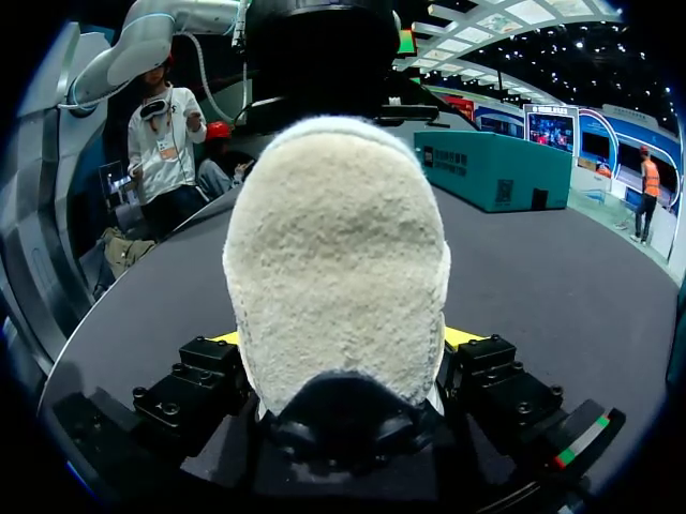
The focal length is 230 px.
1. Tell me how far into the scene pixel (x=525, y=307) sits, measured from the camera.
140 millimeters
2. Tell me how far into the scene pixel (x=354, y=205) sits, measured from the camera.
52 millimeters
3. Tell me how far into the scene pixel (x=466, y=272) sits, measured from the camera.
197 millimeters
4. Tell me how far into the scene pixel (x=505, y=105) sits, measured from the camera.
4136 millimeters
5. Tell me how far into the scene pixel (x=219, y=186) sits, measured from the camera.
1433 millimeters
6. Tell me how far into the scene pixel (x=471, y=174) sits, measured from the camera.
372 millimeters
